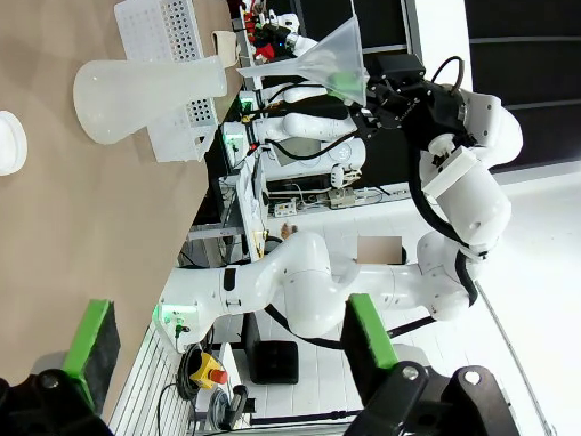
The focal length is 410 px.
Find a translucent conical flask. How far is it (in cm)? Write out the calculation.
Position in the image: (121, 96)
Endpoints: (74, 103), (208, 98)
Size in the image = √((208 - 74)² + (103 - 98)²) = 134 px
Physical size ≈ 15.1 cm
Distance from the camera = focal length × physical size / size in the image = 410 × 15.1 / 134 = 46.2 cm
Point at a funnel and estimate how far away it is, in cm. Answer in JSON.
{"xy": [331, 64], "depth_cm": 42.0}
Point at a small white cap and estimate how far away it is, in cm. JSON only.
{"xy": [1, 147], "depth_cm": 30.2}
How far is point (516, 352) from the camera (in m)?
2.35
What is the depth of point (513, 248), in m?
3.30
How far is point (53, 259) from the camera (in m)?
0.36
